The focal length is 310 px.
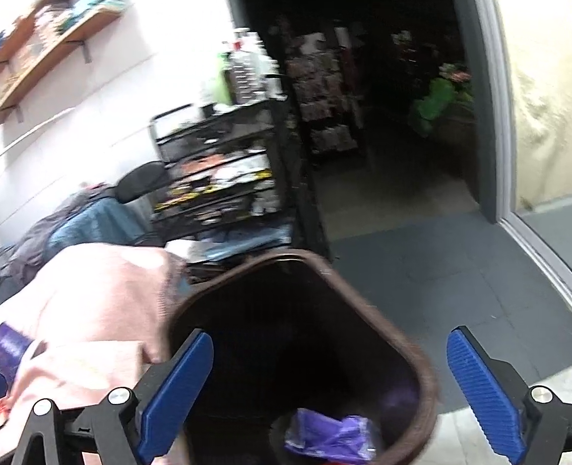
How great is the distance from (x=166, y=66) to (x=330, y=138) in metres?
2.19

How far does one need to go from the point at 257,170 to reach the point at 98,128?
113.9 cm

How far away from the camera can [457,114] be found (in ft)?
5.34

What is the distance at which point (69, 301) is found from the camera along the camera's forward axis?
32.8 cm

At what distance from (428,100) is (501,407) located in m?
2.01

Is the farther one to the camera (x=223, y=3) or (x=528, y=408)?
(x=223, y=3)

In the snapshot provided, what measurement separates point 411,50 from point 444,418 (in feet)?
10.12

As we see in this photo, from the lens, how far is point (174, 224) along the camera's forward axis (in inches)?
29.56

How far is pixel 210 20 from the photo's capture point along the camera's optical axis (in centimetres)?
103.1

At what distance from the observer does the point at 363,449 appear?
348 millimetres

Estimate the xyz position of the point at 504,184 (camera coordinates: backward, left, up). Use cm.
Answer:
(-118.0, -100.7, 23.9)

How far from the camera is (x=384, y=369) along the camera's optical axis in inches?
10.53

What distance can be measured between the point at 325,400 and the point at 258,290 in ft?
0.82

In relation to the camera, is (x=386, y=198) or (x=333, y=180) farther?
(x=333, y=180)

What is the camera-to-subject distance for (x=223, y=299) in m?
0.39

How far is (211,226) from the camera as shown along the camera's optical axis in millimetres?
697

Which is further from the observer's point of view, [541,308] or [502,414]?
[541,308]

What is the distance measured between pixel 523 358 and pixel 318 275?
831 millimetres

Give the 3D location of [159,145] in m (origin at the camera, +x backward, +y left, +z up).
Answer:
(-0.801, 0.361, 0.243)

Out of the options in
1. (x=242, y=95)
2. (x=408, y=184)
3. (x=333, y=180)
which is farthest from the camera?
(x=333, y=180)

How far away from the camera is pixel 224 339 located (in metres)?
0.40

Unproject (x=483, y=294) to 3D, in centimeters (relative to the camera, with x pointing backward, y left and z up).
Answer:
(-98.4, -73.7, -23.0)

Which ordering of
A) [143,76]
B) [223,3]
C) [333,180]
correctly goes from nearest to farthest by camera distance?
[223,3] → [143,76] → [333,180]
